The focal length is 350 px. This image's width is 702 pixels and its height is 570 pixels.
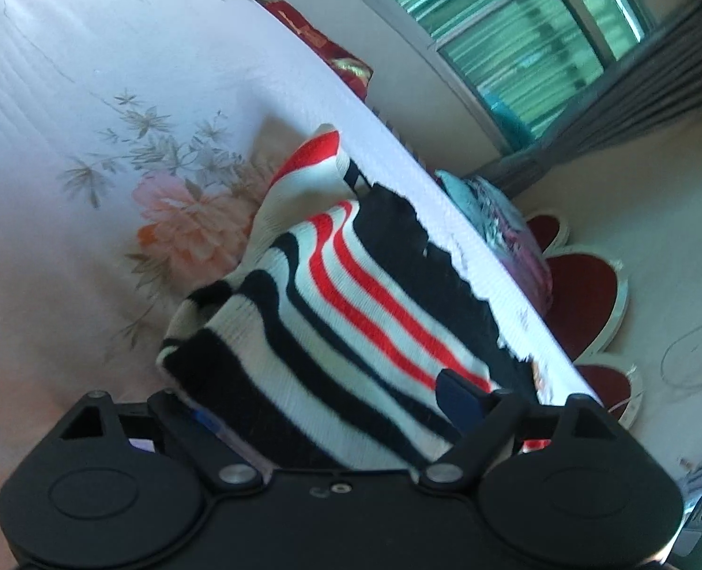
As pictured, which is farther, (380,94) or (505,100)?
(505,100)

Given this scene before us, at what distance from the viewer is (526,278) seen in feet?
3.592

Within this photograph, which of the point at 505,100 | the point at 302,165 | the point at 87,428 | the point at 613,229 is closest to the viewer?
the point at 87,428

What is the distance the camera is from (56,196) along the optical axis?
0.331 feet

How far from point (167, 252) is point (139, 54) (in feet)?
0.521

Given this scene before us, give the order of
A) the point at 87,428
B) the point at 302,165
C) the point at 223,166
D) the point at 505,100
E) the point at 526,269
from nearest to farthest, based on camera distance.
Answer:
the point at 87,428 → the point at 223,166 → the point at 302,165 → the point at 526,269 → the point at 505,100

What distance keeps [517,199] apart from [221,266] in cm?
213.5

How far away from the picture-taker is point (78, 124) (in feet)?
0.389

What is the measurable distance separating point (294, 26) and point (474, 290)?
1374 mm

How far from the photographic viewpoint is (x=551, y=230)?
5.741ft

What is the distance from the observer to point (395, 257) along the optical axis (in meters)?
0.259

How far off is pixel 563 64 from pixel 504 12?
0.510m

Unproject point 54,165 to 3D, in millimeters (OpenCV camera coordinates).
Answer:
(-128, -53, 103)

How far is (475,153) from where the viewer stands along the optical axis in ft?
5.850

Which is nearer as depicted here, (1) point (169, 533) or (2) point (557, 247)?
(1) point (169, 533)

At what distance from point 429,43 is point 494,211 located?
0.984 meters

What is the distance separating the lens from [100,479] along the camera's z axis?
4.7 centimetres

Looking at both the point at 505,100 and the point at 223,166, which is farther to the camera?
the point at 505,100

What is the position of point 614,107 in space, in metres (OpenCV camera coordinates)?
(1.474, -0.991, 1.335)

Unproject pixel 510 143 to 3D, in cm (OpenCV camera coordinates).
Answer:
(93.1, -82.2, 176.6)

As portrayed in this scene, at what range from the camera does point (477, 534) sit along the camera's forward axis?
0.142 ft

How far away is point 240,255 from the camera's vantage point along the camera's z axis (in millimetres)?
172

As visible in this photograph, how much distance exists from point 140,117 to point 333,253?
0.139 meters
